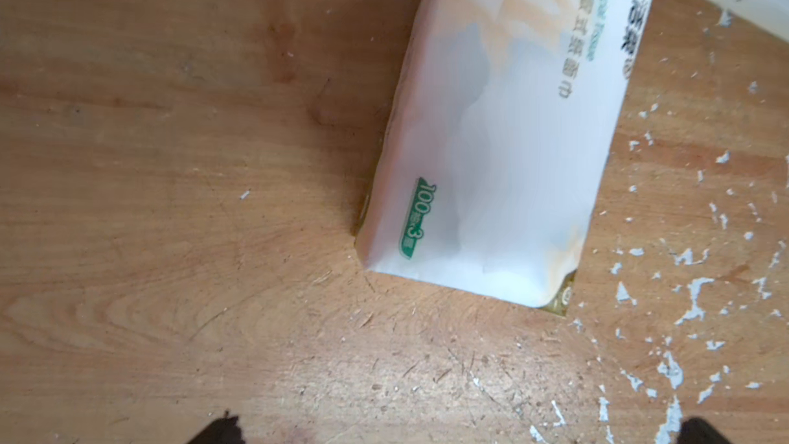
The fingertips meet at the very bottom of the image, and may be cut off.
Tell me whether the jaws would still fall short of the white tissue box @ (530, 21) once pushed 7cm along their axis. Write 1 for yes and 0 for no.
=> 1
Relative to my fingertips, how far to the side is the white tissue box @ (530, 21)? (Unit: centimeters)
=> 2.9cm to the right to line up with the white tissue box @ (530, 21).
